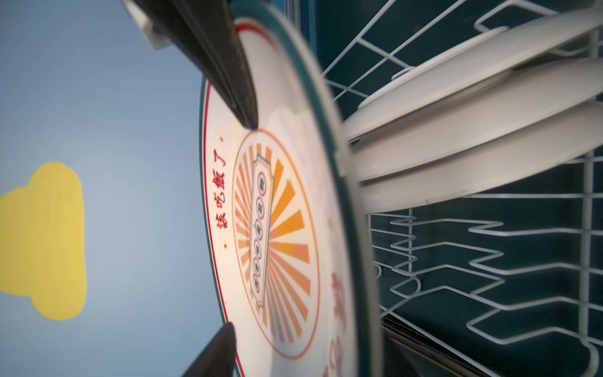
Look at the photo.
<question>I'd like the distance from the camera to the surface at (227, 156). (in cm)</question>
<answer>approximately 15.2 cm</answer>
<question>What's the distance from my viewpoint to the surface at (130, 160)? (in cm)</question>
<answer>approximately 38.6 cm</answer>
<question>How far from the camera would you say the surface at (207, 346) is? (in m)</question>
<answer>approximately 0.073 m</answer>
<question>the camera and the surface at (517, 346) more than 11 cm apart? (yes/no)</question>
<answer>yes</answer>
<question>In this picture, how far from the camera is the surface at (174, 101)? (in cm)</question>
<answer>approximately 41.5 cm</answer>
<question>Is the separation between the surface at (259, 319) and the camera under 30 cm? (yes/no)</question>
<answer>yes</answer>
